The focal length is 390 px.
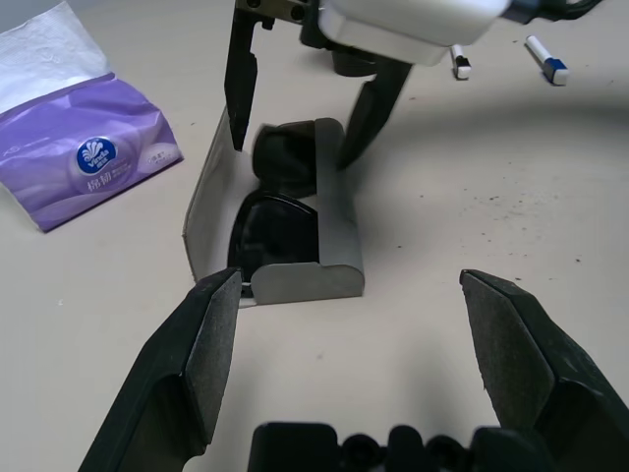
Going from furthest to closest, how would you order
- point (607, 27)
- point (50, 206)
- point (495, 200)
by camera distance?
point (607, 27) → point (50, 206) → point (495, 200)

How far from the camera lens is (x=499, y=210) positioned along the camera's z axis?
232mm

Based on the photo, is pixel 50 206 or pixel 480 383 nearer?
pixel 480 383

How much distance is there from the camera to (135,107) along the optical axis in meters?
0.29

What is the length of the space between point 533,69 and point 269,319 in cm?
35.0

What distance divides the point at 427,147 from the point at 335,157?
0.279 ft

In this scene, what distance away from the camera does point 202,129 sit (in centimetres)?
36.8

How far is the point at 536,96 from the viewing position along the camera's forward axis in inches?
12.82

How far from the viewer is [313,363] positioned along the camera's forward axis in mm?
178

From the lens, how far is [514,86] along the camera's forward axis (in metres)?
0.35

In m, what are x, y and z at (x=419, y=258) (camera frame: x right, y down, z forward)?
(0.058, 0.011, 0.214)

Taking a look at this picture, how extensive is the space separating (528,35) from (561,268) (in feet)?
1.17

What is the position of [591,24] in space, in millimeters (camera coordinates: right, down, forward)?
(307, -239, 425)

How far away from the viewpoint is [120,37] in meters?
0.68

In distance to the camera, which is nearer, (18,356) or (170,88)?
(18,356)

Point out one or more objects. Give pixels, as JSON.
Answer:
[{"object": "grey glasses case", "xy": [339, 221]}]

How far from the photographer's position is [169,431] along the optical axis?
0.07 metres
